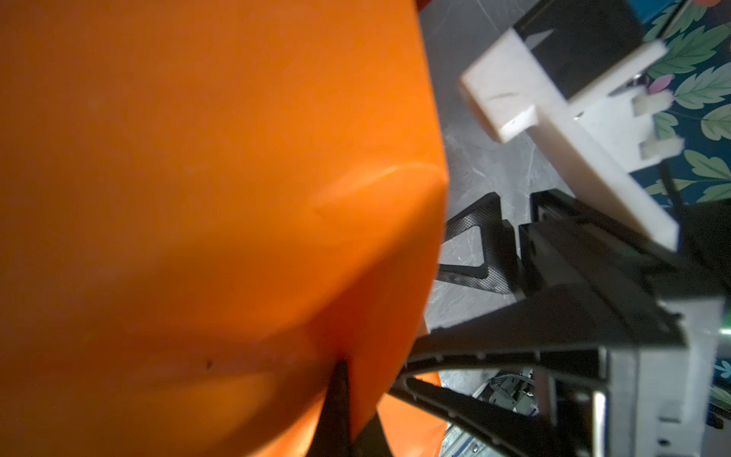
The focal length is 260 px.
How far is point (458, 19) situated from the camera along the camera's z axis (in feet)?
0.61

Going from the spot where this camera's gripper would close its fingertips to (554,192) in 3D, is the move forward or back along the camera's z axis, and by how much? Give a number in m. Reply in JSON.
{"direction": "forward", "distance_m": 0.022}

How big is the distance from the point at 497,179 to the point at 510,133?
17.3cm

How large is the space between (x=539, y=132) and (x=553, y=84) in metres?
0.02

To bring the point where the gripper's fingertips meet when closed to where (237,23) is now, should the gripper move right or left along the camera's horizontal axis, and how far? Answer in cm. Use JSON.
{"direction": "left", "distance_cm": 2.2}

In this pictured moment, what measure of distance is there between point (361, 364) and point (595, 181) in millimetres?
102

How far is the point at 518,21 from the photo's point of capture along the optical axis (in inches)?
3.44

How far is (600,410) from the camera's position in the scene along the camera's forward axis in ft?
0.20

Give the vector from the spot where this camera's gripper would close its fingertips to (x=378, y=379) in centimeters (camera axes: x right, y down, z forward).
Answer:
(0.8, -0.6, -1.4)

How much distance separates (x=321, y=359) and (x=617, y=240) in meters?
0.11

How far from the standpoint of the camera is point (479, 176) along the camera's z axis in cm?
23.2

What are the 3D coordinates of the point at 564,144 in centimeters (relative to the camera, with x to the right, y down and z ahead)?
(7.6, -2.9, 9.2)

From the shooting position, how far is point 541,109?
9.0 centimetres

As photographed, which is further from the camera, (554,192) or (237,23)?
(554,192)

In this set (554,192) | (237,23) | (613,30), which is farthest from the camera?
(554,192)

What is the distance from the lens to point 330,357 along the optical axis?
0.09 meters

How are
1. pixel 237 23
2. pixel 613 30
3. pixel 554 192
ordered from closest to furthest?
pixel 237 23, pixel 613 30, pixel 554 192

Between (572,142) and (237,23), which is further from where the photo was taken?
(572,142)

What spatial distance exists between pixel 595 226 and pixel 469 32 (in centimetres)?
17.2

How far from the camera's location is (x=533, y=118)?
0.307ft

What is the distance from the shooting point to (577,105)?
87 mm

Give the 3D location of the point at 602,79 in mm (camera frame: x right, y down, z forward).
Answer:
(82, -46, 83)

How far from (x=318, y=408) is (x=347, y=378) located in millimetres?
19

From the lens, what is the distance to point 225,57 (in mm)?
48

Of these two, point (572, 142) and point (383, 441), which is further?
point (572, 142)

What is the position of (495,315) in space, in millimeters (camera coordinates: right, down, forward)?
(44, 25, 80)

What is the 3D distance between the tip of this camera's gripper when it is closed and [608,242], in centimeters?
9.7
